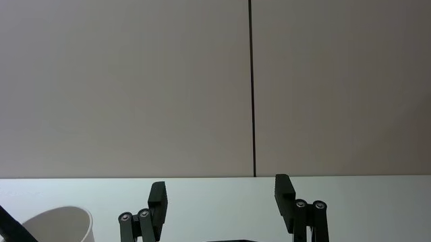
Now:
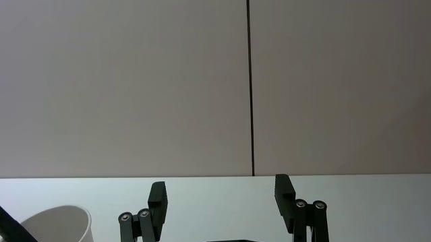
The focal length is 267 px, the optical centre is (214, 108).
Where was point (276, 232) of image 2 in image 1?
[276, 232]
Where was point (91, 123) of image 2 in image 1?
[92, 124]
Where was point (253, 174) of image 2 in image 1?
[254, 175]
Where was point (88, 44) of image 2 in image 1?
[89, 45]
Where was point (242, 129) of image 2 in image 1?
[244, 130]
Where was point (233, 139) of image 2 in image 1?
[235, 139]
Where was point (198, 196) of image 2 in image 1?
[199, 197]
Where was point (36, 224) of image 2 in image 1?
[36, 225]
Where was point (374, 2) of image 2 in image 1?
[376, 2]
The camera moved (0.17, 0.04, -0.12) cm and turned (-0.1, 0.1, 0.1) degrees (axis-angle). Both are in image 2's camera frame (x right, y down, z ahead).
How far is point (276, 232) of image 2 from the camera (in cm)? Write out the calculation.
Same point in image 1: (276, 232)
Lens distortion: small
Corrected for the turn = (276, 232) rotated by (0.1, -0.1, -0.1) degrees = (276, 231)
Shift in y = 231 − 232 = -1 px, too small to triangulate
Estimated depth ≈ 39.2 cm
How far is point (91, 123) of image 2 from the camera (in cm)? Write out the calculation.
Same point in image 1: (92, 124)
Lens distortion: small
Corrected for the turn = (92, 124) rotated by (0.1, -0.1, -0.1) degrees = (91, 124)
Shift in y = 124 − 123 = 1 px, too small to triangulate
Estimated depth ≈ 50.5 cm
